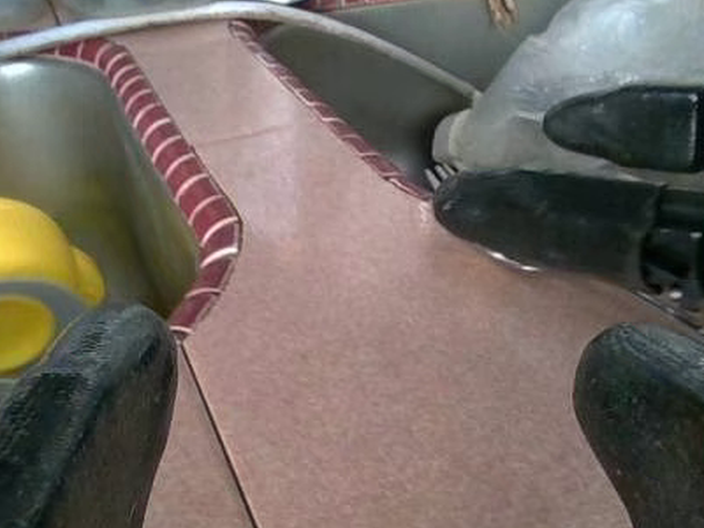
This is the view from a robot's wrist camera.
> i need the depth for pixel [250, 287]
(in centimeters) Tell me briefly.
From the lens, pixel [250, 287] is about 22.4 cm away.
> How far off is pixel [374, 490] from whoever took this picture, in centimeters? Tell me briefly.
Along the camera's viewing axis, pixel [374, 490] is 16.1 cm out.
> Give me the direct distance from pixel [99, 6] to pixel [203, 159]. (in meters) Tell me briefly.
A straight line from pixel [99, 6] to pixel [203, 159] would be 0.180 m long.
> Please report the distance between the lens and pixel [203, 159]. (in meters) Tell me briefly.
The distance between the lens and pixel [203, 159] is 0.298 m.
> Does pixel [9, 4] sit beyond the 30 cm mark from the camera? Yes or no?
yes
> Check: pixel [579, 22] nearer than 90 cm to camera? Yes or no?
yes
